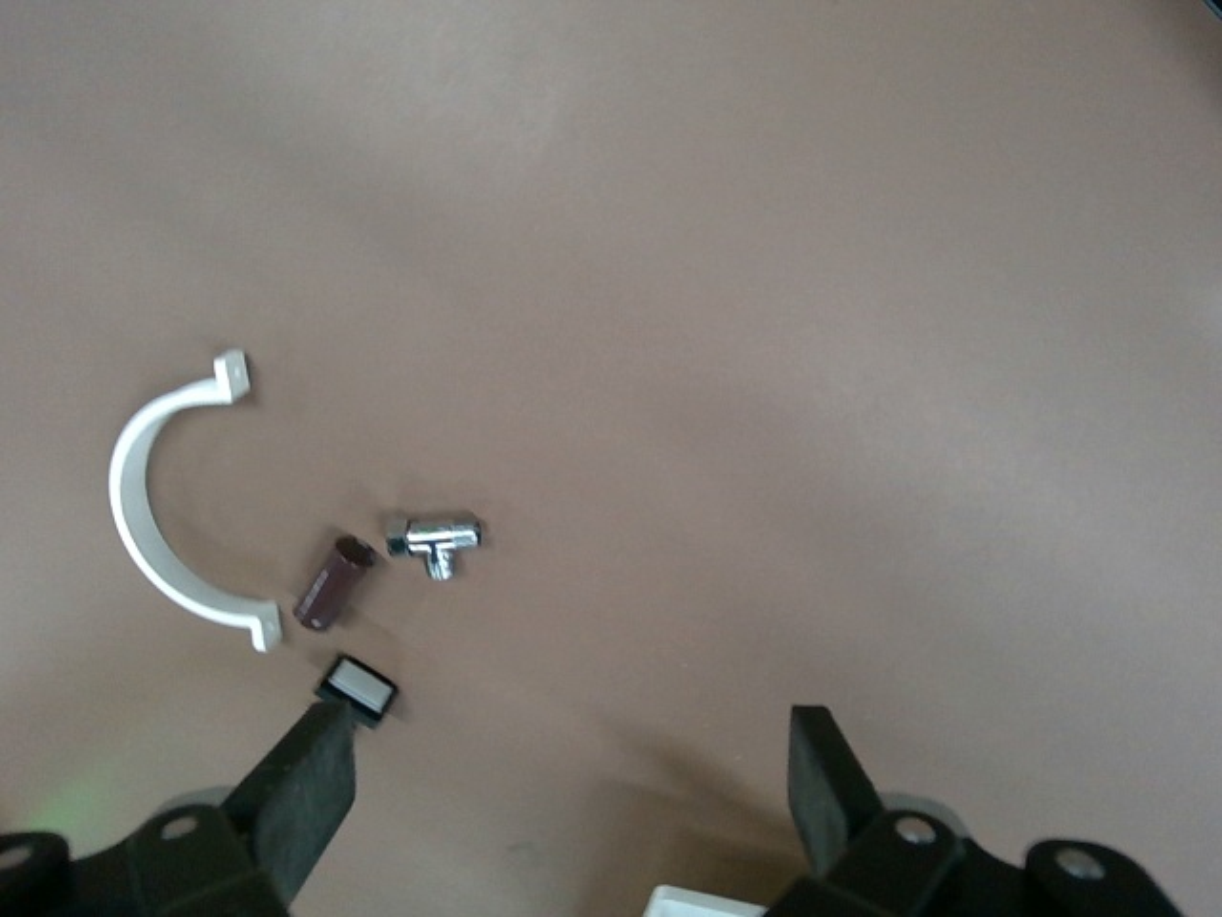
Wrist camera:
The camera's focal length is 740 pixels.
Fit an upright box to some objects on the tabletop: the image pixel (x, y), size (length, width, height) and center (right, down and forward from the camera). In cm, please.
dark brown cylinder: [350, 556], [6.2, 2.7, 2.6], [-18.2, 8.2, 49.2] cm
white plastic object: [142, 537], [19.8, 9.5, 2.2], [-27.2, 2.8, 48.3] cm

